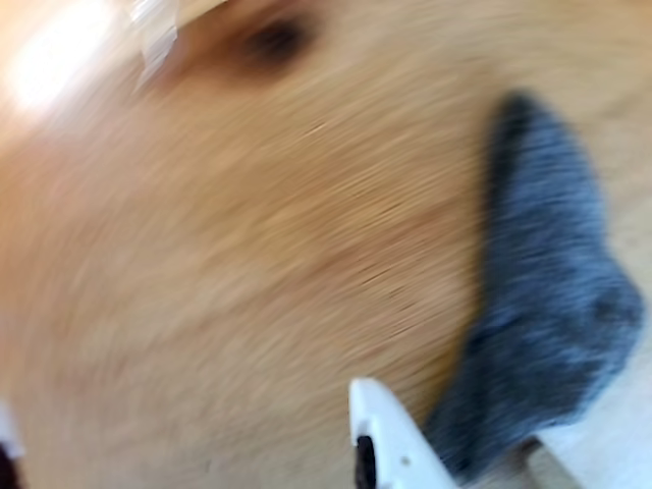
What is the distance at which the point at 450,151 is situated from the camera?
0.137 meters

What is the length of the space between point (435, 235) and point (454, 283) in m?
0.027

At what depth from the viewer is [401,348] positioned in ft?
0.433

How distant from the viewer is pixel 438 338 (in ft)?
0.428

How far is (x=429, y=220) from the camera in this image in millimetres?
135

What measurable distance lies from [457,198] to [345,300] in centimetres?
8.2

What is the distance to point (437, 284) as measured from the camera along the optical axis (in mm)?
132

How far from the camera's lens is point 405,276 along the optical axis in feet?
0.440

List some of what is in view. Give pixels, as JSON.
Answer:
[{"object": "cloth", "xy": [550, 295]}]

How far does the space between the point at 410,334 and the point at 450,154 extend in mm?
100

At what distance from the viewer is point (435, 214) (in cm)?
13.5

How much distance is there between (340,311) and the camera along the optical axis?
0.446 feet

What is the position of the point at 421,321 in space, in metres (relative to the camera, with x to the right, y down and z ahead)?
(0.054, 0.041, 0.132)

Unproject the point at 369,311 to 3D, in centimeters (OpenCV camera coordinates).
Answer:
(2.7, 3.6, 13.5)
